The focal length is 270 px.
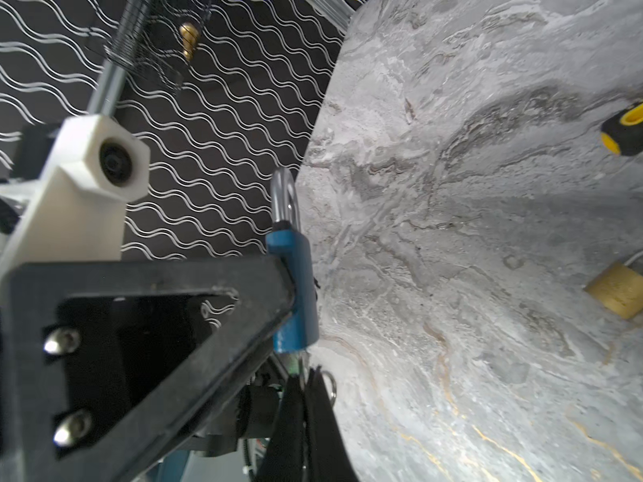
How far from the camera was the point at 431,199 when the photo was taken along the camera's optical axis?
314 millimetres

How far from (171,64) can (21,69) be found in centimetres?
23.1

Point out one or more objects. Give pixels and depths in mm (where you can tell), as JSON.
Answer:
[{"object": "blue padlock", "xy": [294, 283], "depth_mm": 80}, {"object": "key", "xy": [303, 370]}]

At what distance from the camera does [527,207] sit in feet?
0.78

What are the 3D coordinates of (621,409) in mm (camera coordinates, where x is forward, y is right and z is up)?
(171, 173, -91)

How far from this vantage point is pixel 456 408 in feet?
0.78

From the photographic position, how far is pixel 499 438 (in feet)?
0.69

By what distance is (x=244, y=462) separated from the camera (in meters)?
0.43

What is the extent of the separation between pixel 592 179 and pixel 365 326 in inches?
9.42

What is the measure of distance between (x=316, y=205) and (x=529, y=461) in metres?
0.41

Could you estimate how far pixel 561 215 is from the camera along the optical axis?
0.22m

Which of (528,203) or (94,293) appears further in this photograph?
(528,203)

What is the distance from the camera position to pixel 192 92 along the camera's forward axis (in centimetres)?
54.2

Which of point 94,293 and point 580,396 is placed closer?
point 94,293

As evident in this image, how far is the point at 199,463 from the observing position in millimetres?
601

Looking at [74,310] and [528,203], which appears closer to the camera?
[74,310]

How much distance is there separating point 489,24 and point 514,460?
396 millimetres

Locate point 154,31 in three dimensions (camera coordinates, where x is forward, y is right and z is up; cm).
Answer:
(48.8, -32.3, 37.9)
